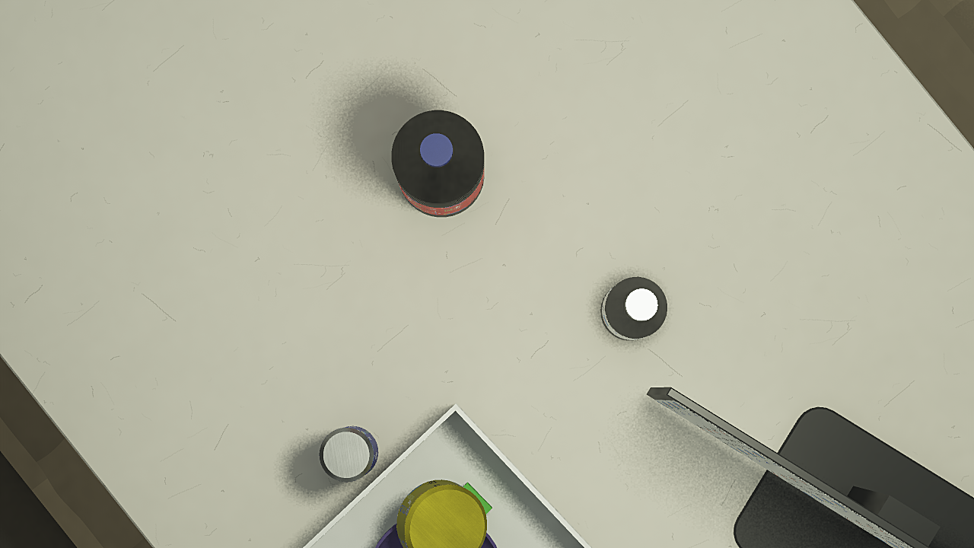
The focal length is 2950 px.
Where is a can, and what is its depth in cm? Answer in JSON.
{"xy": [348, 454], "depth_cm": 287.3}
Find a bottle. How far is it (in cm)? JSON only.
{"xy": [634, 309], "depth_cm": 278.2}
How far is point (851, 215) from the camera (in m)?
3.017
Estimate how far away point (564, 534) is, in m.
3.001
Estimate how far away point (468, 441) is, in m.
3.005
